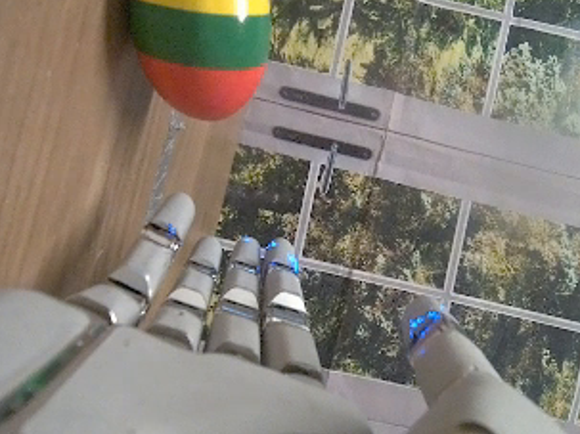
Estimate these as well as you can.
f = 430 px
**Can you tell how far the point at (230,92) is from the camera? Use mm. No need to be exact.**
approx. 182 millimetres

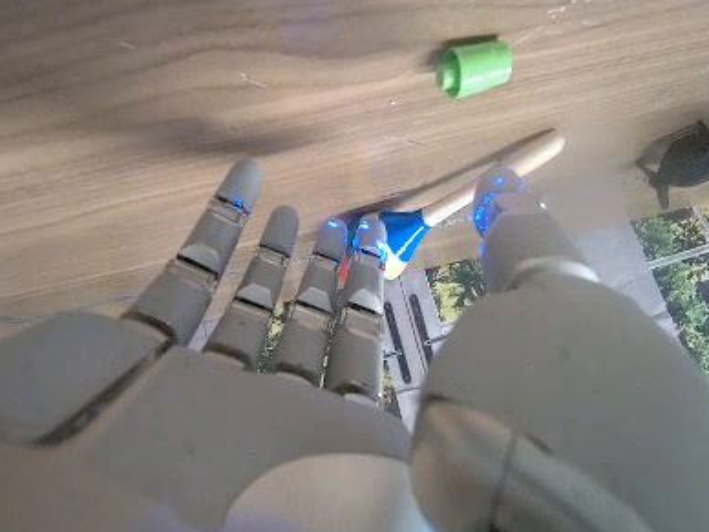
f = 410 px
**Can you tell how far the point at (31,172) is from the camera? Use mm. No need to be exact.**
approx. 187 millimetres

